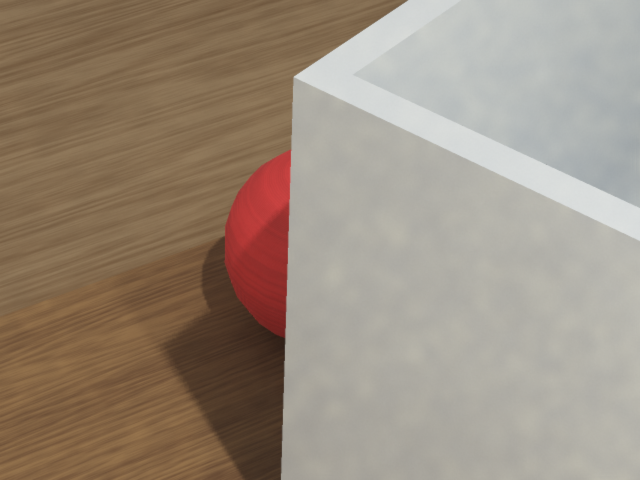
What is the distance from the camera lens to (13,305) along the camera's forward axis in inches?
82.13

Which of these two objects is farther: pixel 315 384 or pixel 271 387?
pixel 271 387

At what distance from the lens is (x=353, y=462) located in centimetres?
55.8

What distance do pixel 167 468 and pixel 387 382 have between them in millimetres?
120

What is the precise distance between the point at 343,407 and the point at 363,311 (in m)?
0.039

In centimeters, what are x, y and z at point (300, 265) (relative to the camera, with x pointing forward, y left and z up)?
(53.0, 0.5, -0.7)

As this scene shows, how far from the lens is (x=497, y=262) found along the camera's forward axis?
480 millimetres

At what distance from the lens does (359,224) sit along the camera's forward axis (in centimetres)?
50.6

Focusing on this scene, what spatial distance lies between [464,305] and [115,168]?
1.816 metres

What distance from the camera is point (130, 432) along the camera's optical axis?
2.083 feet

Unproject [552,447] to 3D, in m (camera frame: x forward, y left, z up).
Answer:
(0.500, -0.061, -0.054)

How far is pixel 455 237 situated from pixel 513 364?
3.7 centimetres

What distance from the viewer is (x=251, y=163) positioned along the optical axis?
2304 mm

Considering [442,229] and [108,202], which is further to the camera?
[108,202]

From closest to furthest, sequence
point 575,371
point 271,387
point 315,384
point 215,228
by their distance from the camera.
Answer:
1. point 575,371
2. point 315,384
3. point 271,387
4. point 215,228

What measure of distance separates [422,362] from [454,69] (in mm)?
85

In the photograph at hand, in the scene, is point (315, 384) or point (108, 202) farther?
point (108, 202)

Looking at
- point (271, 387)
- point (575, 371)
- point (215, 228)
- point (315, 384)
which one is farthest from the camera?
point (215, 228)

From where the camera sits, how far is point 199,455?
2.059ft

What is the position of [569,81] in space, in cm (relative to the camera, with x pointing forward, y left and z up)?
(60.8, -7.9, 5.0)

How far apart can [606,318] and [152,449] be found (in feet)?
0.694

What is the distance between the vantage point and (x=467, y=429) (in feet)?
1.701

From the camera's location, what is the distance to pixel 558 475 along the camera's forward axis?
0.504m
